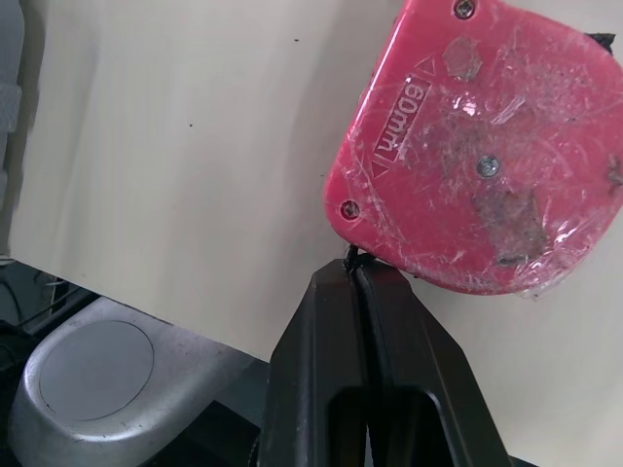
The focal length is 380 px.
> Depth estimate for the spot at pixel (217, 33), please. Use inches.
around 4 inches
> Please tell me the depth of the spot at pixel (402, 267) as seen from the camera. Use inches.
around 3 inches
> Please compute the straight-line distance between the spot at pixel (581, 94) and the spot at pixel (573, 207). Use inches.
around 1 inch
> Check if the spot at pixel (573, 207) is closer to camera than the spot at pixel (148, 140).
yes
